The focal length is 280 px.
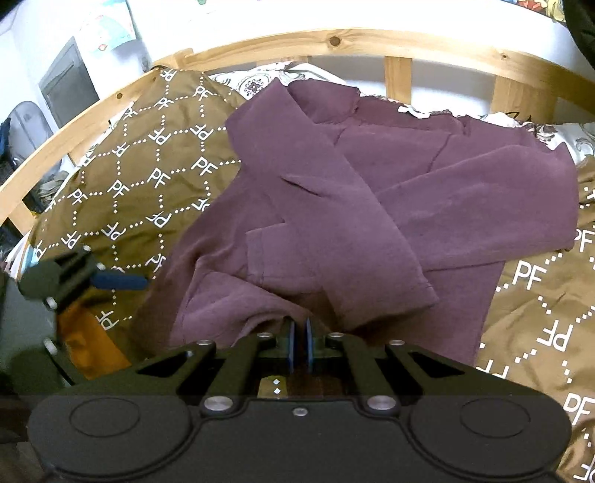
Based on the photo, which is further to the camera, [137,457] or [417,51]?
[417,51]

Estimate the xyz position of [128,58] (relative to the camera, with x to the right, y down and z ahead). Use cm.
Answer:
(-57.3, -65.4, 60.8)

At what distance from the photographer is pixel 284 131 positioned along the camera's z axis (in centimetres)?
34.1

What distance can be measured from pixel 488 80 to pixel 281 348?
502 mm

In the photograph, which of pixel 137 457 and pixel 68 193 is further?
pixel 68 193

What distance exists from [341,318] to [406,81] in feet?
1.312

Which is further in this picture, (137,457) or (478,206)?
(478,206)

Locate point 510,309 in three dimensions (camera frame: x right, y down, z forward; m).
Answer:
(0.191, 0.049, 0.198)

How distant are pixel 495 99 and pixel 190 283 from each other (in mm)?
516

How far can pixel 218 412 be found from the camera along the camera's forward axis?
5.4 centimetres

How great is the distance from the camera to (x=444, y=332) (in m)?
0.207

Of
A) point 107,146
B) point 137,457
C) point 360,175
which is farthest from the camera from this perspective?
point 107,146

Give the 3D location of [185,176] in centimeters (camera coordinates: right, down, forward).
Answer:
(-16.7, -11.5, 36.4)

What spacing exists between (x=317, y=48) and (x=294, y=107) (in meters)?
0.172

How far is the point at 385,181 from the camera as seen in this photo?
27.8cm

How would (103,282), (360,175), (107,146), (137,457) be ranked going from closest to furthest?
(137,457)
(103,282)
(360,175)
(107,146)

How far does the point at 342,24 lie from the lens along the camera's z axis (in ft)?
1.251

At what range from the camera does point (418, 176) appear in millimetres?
255

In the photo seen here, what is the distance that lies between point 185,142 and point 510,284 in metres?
0.458

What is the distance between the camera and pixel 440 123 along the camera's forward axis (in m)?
0.335

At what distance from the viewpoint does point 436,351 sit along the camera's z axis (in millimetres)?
201

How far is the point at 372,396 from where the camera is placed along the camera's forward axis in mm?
62

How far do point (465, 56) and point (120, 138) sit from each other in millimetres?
567
